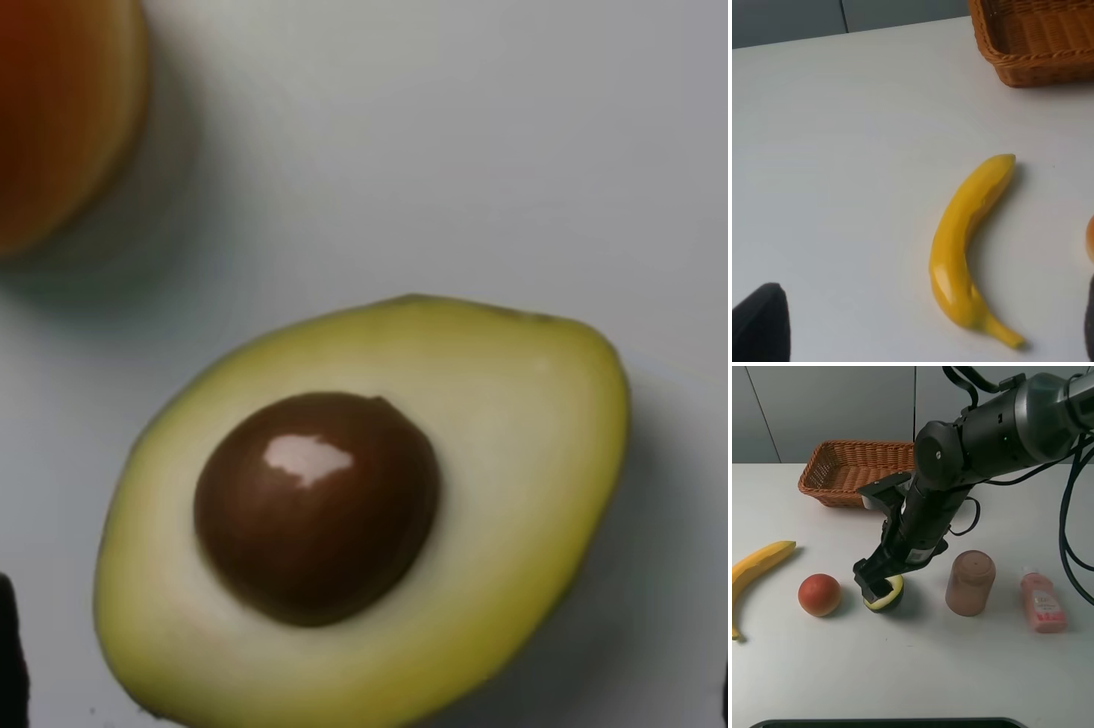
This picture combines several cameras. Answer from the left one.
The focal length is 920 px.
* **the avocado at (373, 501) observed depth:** 13.6 centimetres
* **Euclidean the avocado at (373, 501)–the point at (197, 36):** 10.3 centimetres
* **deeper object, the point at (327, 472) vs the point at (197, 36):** the point at (197, 36)
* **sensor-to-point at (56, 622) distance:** 20.6 centimetres
